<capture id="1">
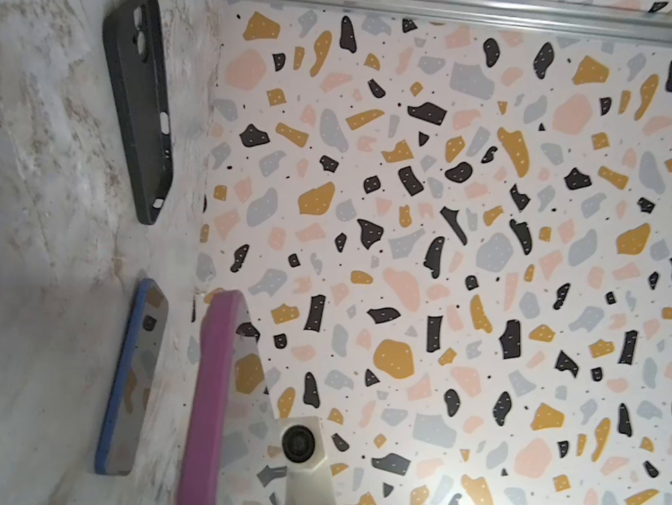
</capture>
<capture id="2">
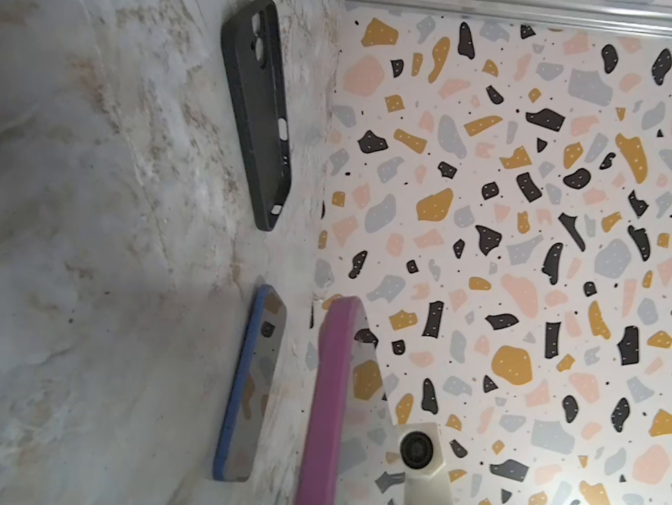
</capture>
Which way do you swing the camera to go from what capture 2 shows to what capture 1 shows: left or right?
right
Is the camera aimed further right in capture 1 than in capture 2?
yes
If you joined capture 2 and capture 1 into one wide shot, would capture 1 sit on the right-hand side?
yes
